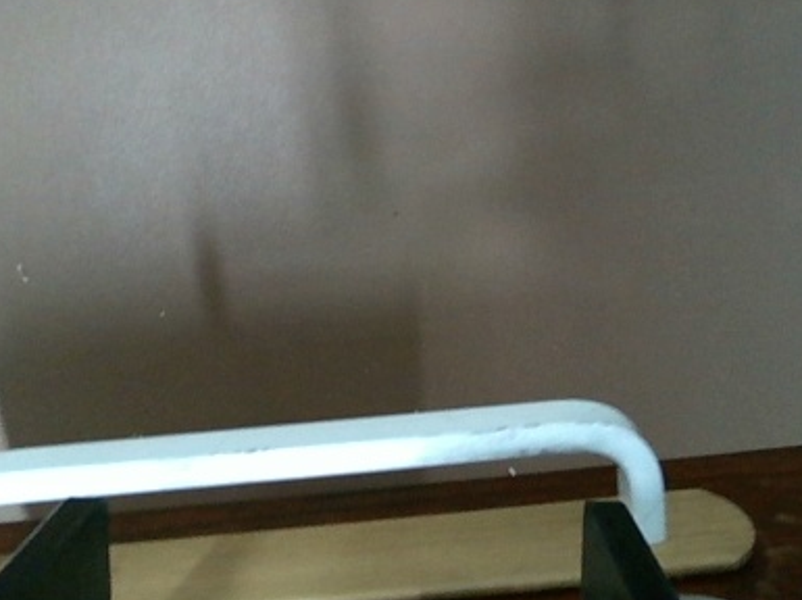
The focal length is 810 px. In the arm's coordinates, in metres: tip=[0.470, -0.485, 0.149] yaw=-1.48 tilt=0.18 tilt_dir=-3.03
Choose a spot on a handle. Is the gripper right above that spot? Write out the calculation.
Handle: at (290, 459)
Where the gripper would land: (369, 266)
Error right in the picture ≈ -0.012 m
Error up in the picture ≈ 0.007 m (as if seen from straight overhead; perspective puts the point's pixel below the landing spot)
Picture right, in the arm's axes = (cos(yaw), sin(yaw)) = (cos(-1.48), sin(-1.48)) = (0.091, -0.996)
Picture up, in the arm's axes = (-sin(yaw), cos(yaw)) = (0.996, 0.091)
Move = error right × picture right + error up × picture up = -0.012 × (0.091, -0.996) + 0.007 × (0.996, 0.091) = (0.006, 0.013) m
New position = tip + move = (0.470, -0.485) + (0.006, 0.013) = (0.476, -0.472) m
Distance to move = √(0.006² + 0.013²) = 0.014 m
Lined up (within 0.02 m)? 0.014 < 0.02, so yes
